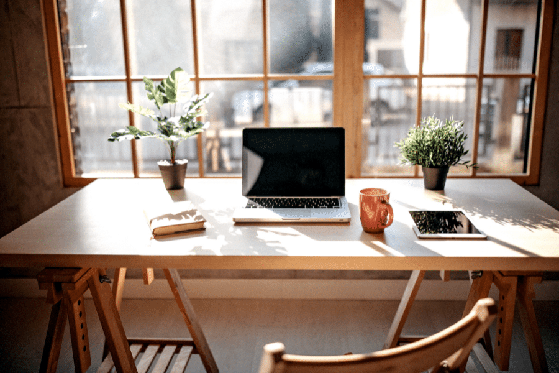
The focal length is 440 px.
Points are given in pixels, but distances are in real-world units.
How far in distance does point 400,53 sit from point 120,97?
156cm

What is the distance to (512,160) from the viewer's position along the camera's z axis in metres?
2.49

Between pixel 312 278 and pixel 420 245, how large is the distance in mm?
1381

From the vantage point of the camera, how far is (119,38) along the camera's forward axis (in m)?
2.41

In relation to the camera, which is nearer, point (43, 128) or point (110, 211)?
point (110, 211)

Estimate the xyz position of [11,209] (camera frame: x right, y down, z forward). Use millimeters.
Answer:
(-1585, 138, 2619)

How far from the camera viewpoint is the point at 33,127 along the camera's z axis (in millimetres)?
2484

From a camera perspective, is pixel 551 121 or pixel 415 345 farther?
pixel 551 121

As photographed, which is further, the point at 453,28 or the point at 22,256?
the point at 453,28

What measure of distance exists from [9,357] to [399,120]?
2343 mm

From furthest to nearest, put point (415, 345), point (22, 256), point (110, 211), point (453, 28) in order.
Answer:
point (453, 28), point (110, 211), point (22, 256), point (415, 345)

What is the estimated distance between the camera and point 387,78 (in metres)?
2.39

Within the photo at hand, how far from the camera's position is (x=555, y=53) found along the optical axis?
2.29 metres

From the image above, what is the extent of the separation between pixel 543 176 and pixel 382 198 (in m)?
1.51

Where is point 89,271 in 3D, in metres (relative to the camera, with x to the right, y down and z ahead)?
(-0.63, 0.28, 1.47)

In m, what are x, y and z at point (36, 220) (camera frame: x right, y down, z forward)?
(-0.90, 0.12, 1.63)

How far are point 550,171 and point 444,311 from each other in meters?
0.97

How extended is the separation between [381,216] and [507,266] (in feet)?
1.27

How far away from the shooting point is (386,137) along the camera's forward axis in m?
2.48

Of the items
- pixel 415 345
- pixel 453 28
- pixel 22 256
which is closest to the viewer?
pixel 415 345

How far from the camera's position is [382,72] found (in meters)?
2.39

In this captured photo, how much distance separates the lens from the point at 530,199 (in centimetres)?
178

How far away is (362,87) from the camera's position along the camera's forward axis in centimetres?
240
